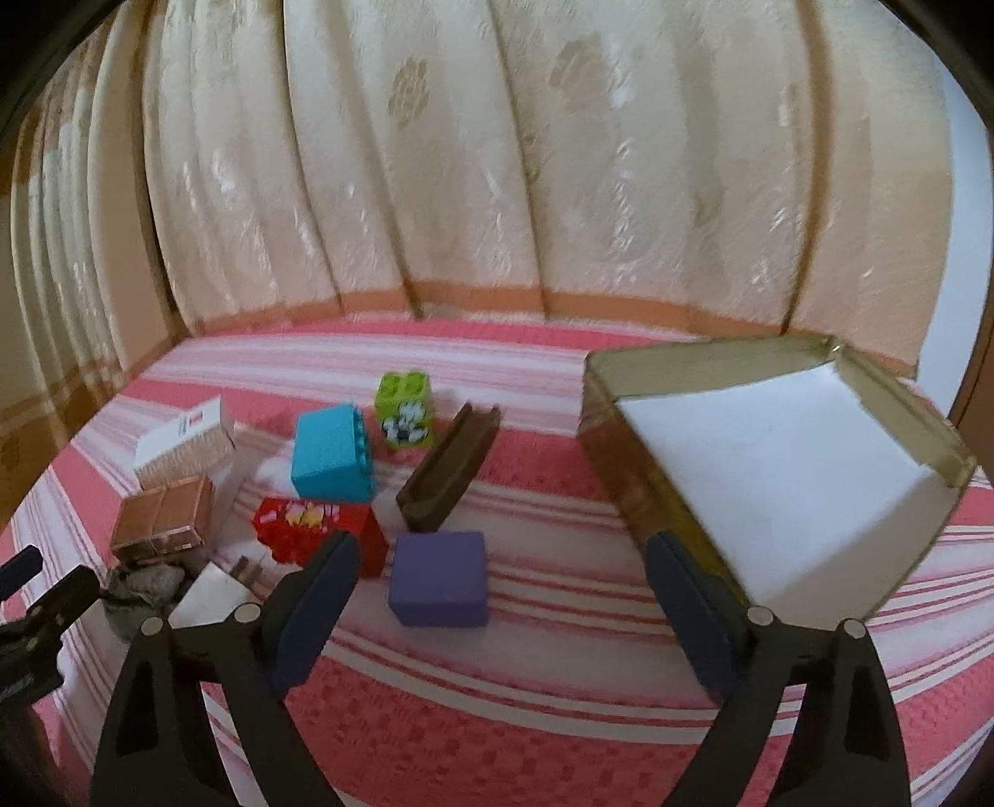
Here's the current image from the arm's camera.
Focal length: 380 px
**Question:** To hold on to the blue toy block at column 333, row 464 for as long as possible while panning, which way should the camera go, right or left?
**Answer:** Left.

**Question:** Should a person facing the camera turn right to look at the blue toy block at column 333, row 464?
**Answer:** Yes.

